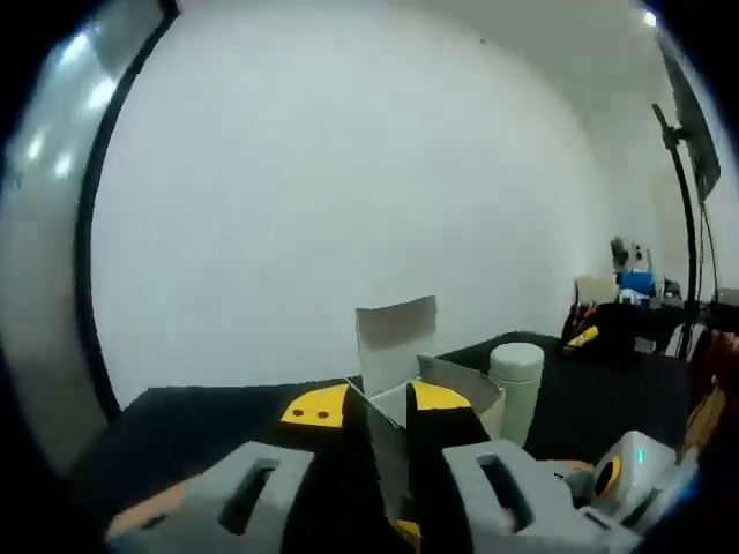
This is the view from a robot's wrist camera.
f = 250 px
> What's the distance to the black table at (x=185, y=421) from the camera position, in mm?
308 mm
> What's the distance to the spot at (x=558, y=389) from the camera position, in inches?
13.6 in
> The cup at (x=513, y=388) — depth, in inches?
7.6 in
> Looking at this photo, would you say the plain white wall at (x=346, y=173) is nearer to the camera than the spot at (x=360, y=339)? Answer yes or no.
No
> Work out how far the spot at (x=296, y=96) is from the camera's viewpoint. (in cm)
53.8 cm
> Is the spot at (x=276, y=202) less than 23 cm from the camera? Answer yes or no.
No
